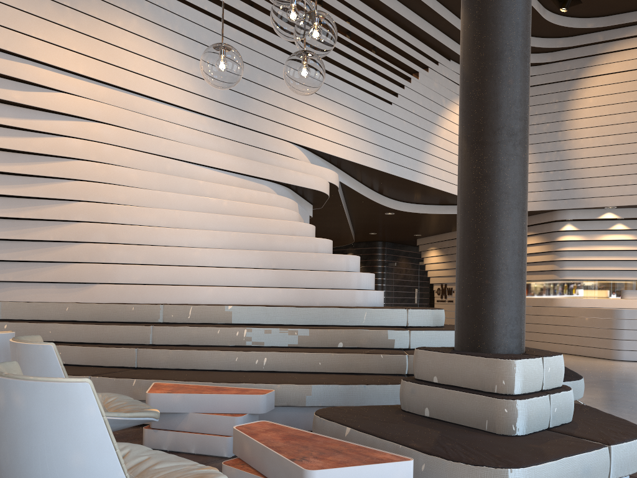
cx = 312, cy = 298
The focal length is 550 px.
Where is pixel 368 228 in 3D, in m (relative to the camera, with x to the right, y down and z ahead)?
(1.37, -1.69, 13.33)

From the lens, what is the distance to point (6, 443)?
59.1 inches

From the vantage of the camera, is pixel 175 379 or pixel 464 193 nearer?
pixel 464 193

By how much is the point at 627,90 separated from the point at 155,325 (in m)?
9.20

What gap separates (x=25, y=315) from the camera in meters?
4.86

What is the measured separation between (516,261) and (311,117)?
15.3 ft

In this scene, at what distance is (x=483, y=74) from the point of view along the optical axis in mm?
2921

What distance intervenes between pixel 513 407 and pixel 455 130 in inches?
321

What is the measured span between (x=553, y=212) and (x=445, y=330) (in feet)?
22.0

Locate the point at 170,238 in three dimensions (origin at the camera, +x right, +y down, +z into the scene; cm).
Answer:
(-132, -56, 510)

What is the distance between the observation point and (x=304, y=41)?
6.76 ft

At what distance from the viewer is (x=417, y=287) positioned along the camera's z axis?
1549cm

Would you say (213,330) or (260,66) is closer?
(213,330)

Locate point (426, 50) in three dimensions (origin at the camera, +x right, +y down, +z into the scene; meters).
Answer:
(1.88, -4.07, 9.02)

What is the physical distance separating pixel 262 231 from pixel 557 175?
6870 mm

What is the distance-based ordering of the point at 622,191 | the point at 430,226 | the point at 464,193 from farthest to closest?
the point at 430,226, the point at 622,191, the point at 464,193

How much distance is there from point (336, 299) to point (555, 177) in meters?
6.78

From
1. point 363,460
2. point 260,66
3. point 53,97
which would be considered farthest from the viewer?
point 260,66

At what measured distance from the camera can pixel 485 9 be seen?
292 centimetres

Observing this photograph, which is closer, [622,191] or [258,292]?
[258,292]

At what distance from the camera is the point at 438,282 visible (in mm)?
14495

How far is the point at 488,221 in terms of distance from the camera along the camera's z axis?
2899mm

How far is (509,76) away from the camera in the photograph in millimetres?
2887
